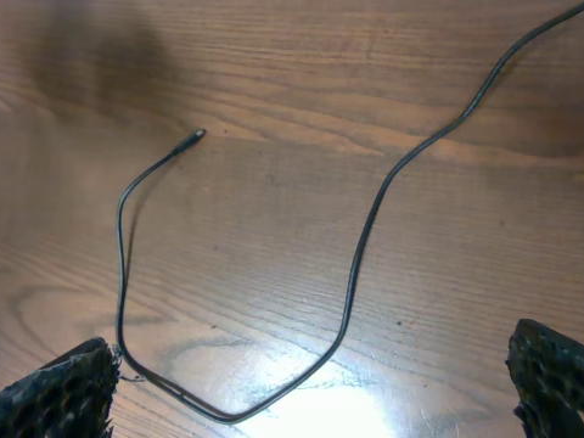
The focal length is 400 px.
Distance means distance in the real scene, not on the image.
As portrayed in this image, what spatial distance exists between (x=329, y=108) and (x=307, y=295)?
0.536 ft

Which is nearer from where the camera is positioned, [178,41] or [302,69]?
[302,69]

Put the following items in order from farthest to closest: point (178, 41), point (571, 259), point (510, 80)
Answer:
point (178, 41) > point (510, 80) > point (571, 259)

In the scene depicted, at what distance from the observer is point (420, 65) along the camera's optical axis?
1.070ft

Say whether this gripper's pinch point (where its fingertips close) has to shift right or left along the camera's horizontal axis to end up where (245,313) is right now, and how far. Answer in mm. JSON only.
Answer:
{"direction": "left", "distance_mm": 43}

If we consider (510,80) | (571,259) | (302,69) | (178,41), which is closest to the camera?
(571,259)

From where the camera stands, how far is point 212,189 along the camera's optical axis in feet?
1.237

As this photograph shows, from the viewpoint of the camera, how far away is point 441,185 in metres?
0.311

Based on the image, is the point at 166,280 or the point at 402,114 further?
the point at 166,280

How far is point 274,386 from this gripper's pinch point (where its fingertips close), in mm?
265

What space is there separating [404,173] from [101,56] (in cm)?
35.9

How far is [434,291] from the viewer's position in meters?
0.303

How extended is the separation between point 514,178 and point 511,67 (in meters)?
0.088

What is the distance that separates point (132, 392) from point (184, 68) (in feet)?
1.063

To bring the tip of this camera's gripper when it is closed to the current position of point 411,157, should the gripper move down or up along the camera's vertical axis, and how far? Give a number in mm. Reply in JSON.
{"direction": "up", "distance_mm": 84}

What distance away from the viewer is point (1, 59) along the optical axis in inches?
19.54

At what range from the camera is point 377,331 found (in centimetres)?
31.4

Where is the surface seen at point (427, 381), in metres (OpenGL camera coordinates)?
(0.103, -0.124, -0.298)

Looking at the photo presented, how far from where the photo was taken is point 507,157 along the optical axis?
0.297m

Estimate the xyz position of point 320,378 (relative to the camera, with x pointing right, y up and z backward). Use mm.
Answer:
(24, -132, -324)

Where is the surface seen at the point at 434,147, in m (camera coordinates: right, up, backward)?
(0.115, 0.057, -0.315)

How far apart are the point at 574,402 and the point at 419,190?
0.253 metres

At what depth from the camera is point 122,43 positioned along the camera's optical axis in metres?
0.435

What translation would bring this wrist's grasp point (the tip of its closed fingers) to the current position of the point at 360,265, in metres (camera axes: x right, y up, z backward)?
(0.055, -0.004, -0.229)

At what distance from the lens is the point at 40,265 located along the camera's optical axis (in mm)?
437

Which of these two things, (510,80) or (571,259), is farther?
(510,80)

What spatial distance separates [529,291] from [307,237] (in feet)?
0.572
